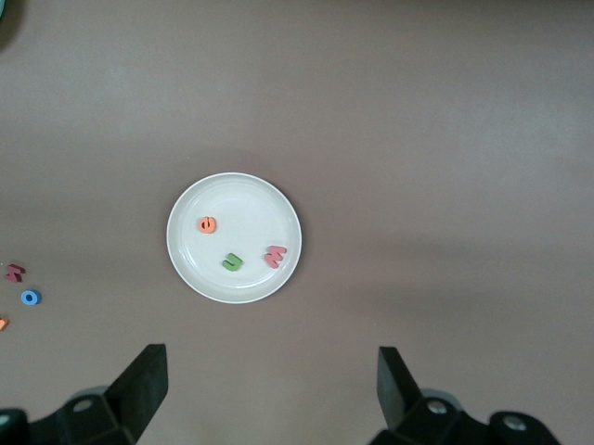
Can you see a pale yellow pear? No.
Please tell me the depth of the spot at (551, 185) as seen from the camera. Roughly is fine. Looks like 54 centimetres.
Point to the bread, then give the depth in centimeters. I don't see the bread anywhere in the frame.
Depth reading at the beige plate? Roughly is fine. It's about 55 centimetres away.
